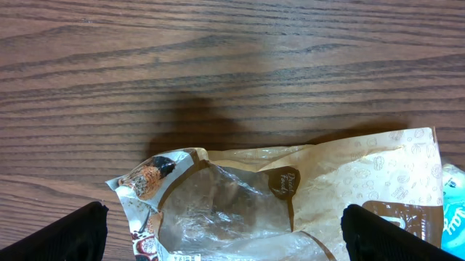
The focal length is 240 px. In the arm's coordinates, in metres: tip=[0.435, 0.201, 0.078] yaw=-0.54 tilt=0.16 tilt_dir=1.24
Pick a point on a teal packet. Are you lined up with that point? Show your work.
Teal packet: pixel (453, 242)
Where the gripper would land: (233, 160)
Error right in the image: about 0.143 m
Error up in the image: about -0.052 m
Image right, in the arm's axes = (cos(yaw), sin(yaw)) = (cos(-0.54), sin(-0.54)) = (0.858, -0.514)
Image up, in the arm's axes = (-sin(yaw), cos(yaw)) = (0.514, 0.858)
Move = error right * image right + error up * image up = 0.143 * (0.858, -0.514) + (-0.052) * (0.514, 0.858) = (0.096, -0.118) m
New position = tip + move = (0.435, 0.201) + (0.096, -0.118) = (0.531, 0.083) m
Length of the move = sqrt(0.096^2 + (-0.118)^2) = 0.152 m
Lined up (within 0.02 m)? 0.152 >= 0.02, so no
